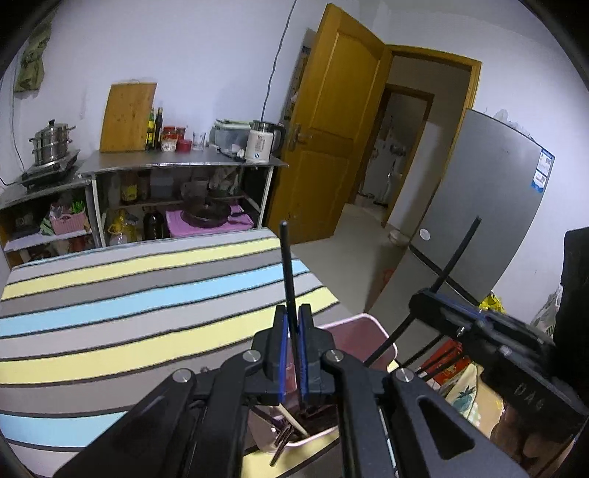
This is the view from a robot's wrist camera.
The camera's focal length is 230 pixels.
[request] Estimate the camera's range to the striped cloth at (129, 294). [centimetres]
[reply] 32.2 centimetres
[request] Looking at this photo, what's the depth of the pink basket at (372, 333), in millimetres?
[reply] 237 millimetres
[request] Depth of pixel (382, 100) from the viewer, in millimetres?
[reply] 2479 millimetres
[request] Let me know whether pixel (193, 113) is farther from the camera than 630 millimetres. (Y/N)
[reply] Y
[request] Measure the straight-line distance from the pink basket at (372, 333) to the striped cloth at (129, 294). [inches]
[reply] 15.3 inches
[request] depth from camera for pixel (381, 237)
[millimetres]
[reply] 2591 millimetres
